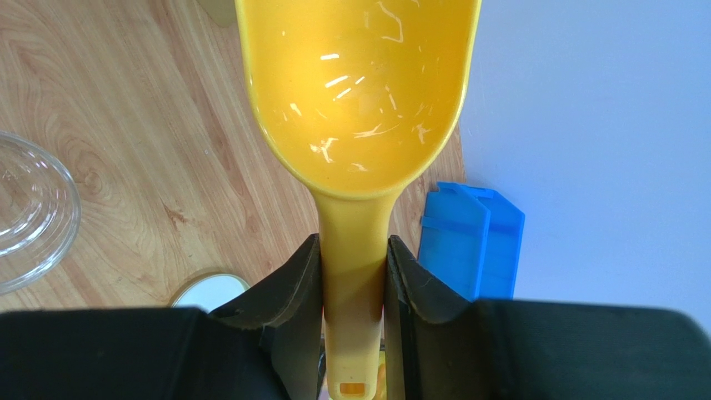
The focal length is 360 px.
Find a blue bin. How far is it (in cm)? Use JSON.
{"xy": [467, 242], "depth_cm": 52.7}
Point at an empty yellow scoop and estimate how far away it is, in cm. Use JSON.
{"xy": [359, 92], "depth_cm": 10.1}
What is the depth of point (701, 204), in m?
0.48
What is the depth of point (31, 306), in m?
0.23
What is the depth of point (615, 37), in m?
0.45
